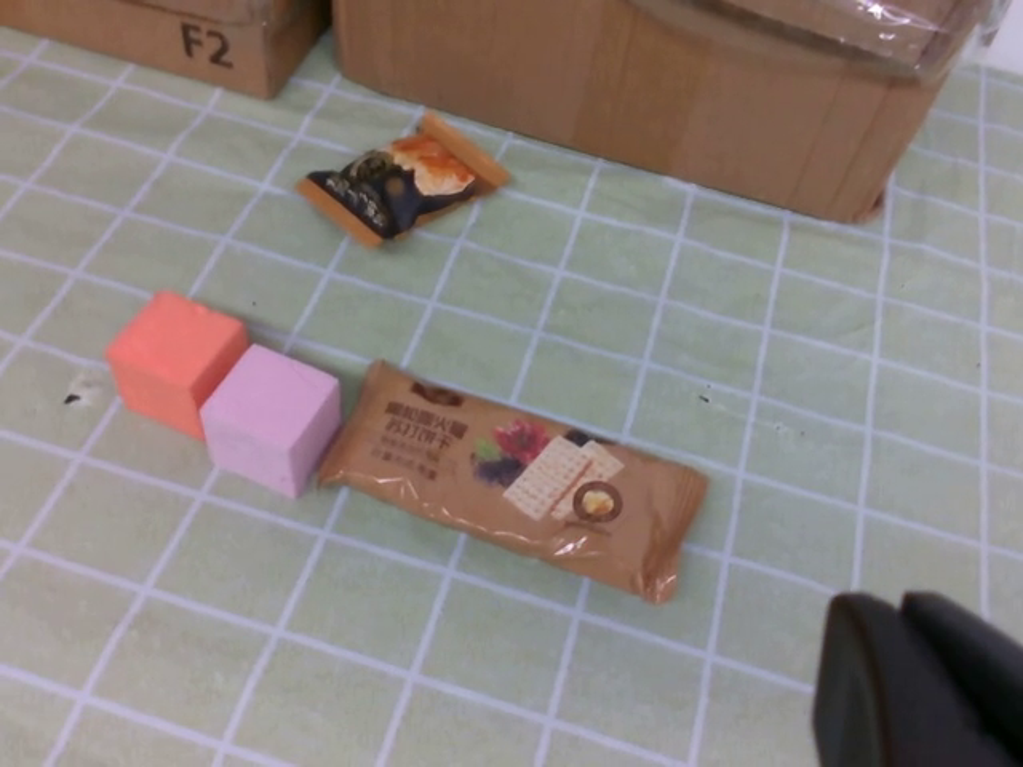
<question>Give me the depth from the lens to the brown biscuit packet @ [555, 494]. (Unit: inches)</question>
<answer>13.9 in</answer>
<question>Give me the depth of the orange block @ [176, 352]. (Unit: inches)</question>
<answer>13.8 in</answer>
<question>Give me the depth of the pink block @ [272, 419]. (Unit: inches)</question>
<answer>13.4 in</answer>
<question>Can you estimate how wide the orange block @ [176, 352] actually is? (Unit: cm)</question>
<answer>3.9 cm</answer>
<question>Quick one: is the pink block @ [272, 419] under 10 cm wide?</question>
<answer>yes</answer>
